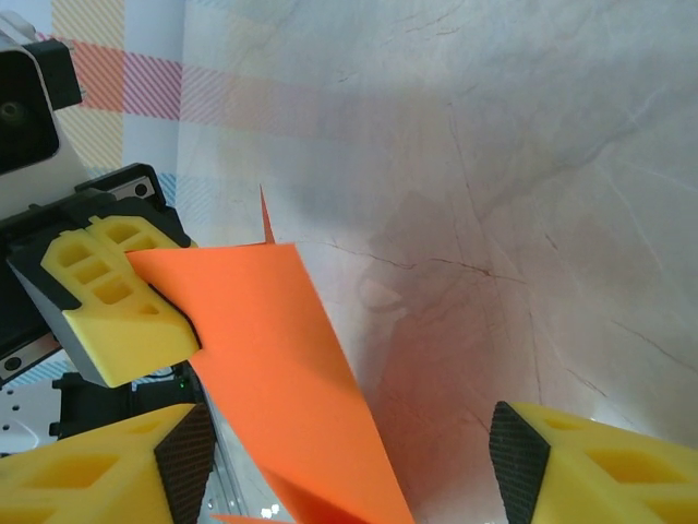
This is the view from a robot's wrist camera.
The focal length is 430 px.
Q: how much distance between gripper fingers and the paper at (x=273, y=360)
[cm] A rough figure will do.
A: 3 cm.
